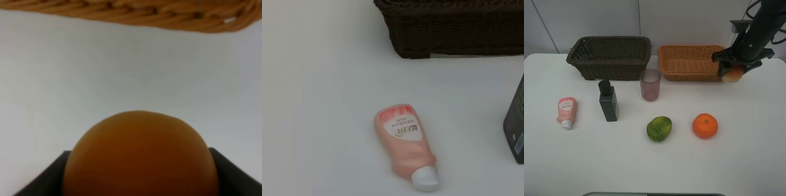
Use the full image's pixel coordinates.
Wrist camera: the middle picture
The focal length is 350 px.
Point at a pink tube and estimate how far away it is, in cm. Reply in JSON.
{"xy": [405, 145], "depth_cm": 40.0}
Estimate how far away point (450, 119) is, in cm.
46.0
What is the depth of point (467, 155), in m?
0.427
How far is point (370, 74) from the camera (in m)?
0.506
